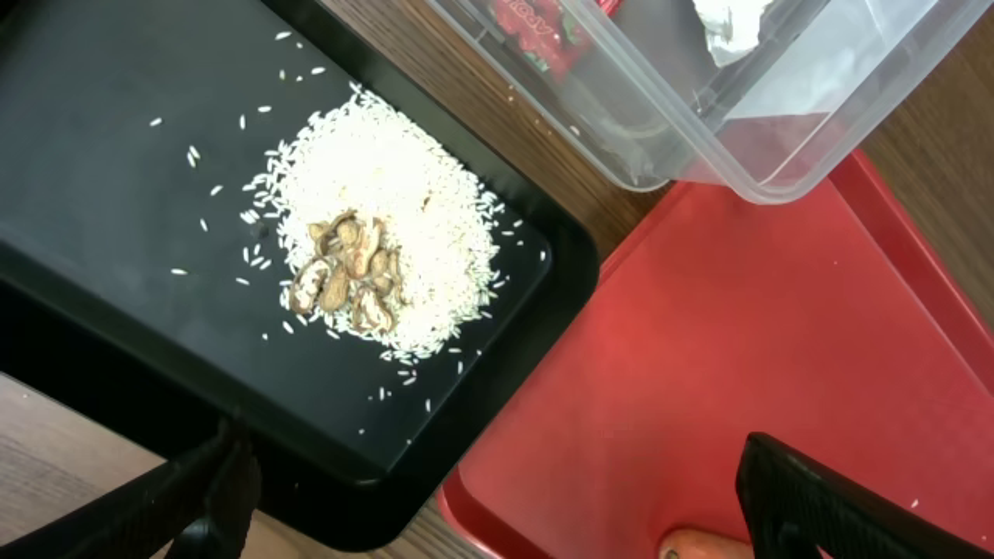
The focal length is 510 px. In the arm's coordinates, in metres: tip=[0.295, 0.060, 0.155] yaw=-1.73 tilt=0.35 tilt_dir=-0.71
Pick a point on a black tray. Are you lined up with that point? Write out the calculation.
Black tray: at (112, 62)
Going straight down, the gripper lands at: (436, 298)
Gap right in the image ≈ -0.135 m
Gap up in the image ≈ 0.104 m
Image right, in the arm's axes = (cos(yaw), sin(yaw)) = (cos(-1.73), sin(-1.73)) = (-0.159, -0.987)
Image up, in the arm's axes = (-sin(yaw), cos(yaw)) = (0.987, -0.159)
Move = gap right × image right + gap up × image up = -0.135 × (-0.159, -0.987) + 0.104 × (0.987, -0.159) = (0.124, 0.117) m
New position = tip + move = (0.295, 0.060) + (0.124, 0.117) = (0.419, 0.177) m
Distance to move = √(0.124² + 0.117²) = 0.170 m
Lined up (within 0.02 m)? 0.170 ≥ 0.02, so no
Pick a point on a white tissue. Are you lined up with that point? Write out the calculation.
White tissue: at (730, 39)
Going straight down, the gripper lands at: (436, 298)
Gap right in the image ≈ 0.134 m
Gap up in the image ≈ 0.124 m
Image right, in the arm's axes = (cos(yaw), sin(yaw)) = (cos(-1.73), sin(-1.73)) = (-0.159, -0.987)
Image up, in the arm's axes = (-sin(yaw), cos(yaw)) = (0.987, -0.159)
Move = gap right × image right + gap up × image up = 0.134 × (-0.159, -0.987) + 0.124 × (0.987, -0.159) = (0.101, -0.152) m
New position = tip + move = (0.295, 0.060) + (0.101, -0.152) = (0.396, -0.092) m
Distance to move = √(0.101² + (-0.152)²) = 0.182 m
Lined up (within 0.02 m)? 0.182 ≥ 0.02, so no
